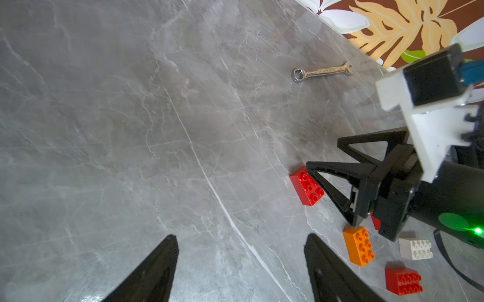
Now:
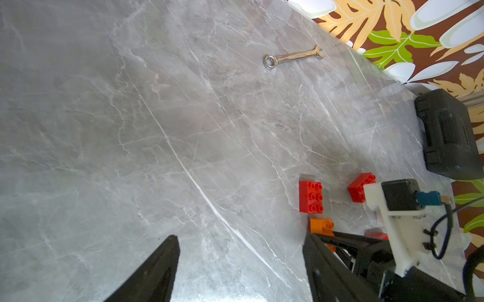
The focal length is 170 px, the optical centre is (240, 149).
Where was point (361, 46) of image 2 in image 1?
[392, 65]
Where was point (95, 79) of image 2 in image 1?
[130, 80]
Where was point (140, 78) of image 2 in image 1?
[171, 83]
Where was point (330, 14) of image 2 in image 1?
[362, 31]
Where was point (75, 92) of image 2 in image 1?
[111, 91]
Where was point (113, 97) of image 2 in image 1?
[145, 99]
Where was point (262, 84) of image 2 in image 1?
[288, 97]
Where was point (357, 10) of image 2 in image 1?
[391, 29]
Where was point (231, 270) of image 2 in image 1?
[243, 289]
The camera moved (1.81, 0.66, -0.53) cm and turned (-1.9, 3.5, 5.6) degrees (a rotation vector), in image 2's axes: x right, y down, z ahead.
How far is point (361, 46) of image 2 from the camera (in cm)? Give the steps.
Same point in image 1: (392, 65)
Lens distortion: small, but non-square pixels can throw off triangulation
Depth by eye ≈ 48.7 cm
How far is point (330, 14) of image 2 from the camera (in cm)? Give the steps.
Same point in image 1: (362, 31)
Lens distortion: small, but non-square pixels can throw off triangulation
Depth by eye ≈ 42.4 cm
